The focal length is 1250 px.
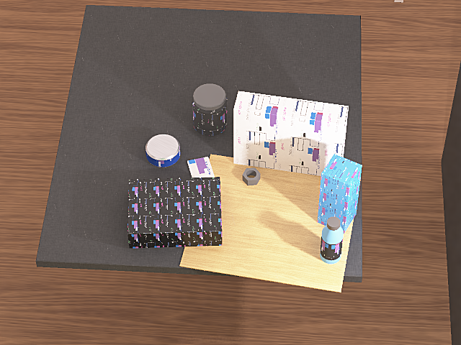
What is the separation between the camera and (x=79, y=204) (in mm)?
3005

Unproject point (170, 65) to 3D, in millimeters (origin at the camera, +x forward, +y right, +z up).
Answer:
(3300, -159, 285)

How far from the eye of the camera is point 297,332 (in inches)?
137.75

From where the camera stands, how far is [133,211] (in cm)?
291.6

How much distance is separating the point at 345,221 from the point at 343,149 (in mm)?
214

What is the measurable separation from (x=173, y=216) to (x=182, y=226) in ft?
0.12

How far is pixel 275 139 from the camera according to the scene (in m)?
2.98

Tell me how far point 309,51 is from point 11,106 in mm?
1175

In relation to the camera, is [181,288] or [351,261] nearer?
[351,261]

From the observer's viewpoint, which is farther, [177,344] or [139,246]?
[177,344]

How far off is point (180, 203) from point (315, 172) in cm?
35.5

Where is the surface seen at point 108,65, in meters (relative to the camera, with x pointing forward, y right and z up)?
(3.301, -0.324, 0.285)

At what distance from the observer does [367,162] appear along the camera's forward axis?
3891 millimetres

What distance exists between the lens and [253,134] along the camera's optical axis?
298.2 centimetres

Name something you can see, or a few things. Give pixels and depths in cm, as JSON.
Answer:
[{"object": "box", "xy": [339, 191], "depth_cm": 283.3}, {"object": "can", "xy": [163, 150], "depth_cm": 306.6}]

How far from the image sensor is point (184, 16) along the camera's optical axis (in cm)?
341.6

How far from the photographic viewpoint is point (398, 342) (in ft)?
11.40

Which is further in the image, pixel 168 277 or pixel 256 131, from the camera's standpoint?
pixel 168 277
